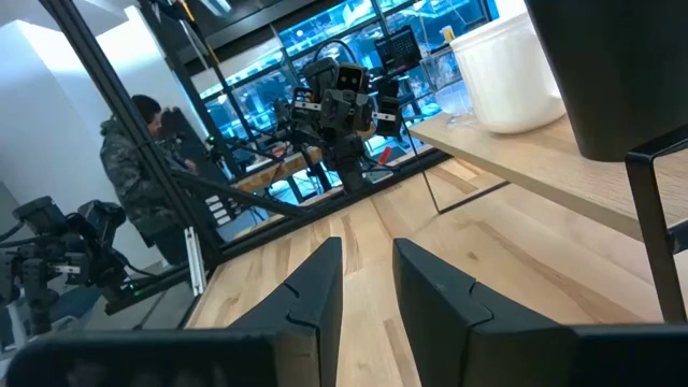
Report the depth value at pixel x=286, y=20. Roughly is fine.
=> The depth is 4.15 meters.
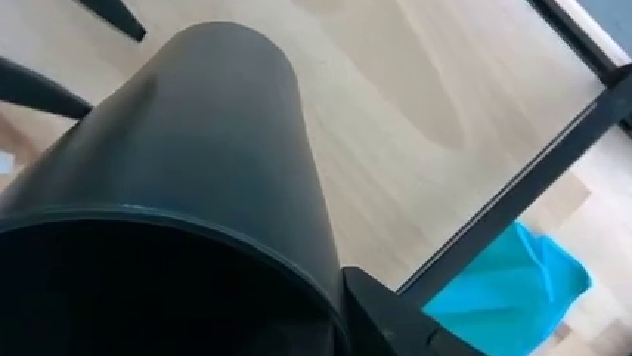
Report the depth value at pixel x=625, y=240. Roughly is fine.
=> The depth is 0.39 meters.
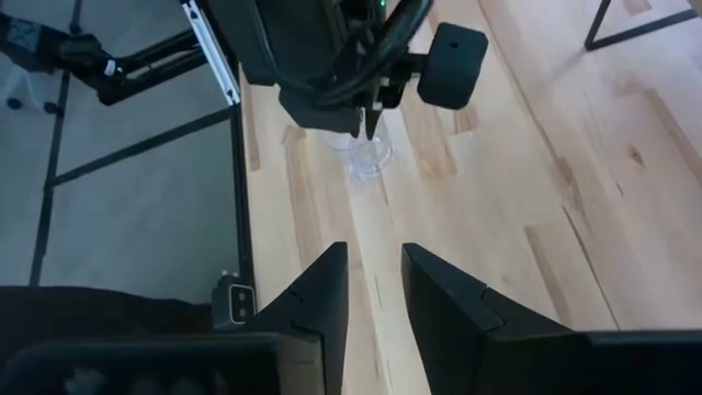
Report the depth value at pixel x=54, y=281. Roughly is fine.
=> The depth is 1.76 meters.
